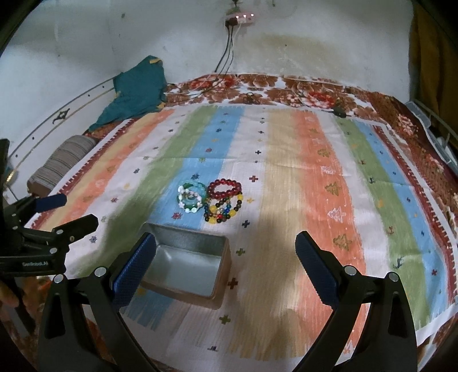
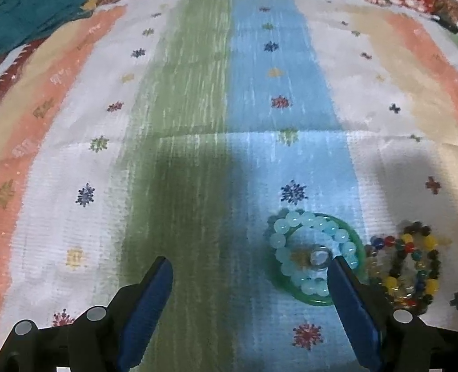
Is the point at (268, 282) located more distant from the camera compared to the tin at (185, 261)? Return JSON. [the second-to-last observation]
{"value": false}
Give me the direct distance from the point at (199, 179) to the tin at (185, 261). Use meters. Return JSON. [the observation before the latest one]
{"value_m": 0.205}
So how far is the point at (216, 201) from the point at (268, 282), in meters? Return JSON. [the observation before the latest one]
{"value_m": 0.193}
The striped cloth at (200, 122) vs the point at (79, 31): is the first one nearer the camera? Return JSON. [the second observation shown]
{"value": true}
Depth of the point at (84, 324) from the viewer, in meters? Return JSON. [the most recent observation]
{"value_m": 0.070}
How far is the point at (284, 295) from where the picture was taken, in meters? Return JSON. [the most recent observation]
{"value_m": 0.183}
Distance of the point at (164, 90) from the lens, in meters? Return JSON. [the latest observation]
{"value_m": 0.298}
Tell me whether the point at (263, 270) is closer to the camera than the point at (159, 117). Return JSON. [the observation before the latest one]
{"value": true}
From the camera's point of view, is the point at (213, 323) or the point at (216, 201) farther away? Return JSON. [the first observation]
{"value": "point at (216, 201)"}
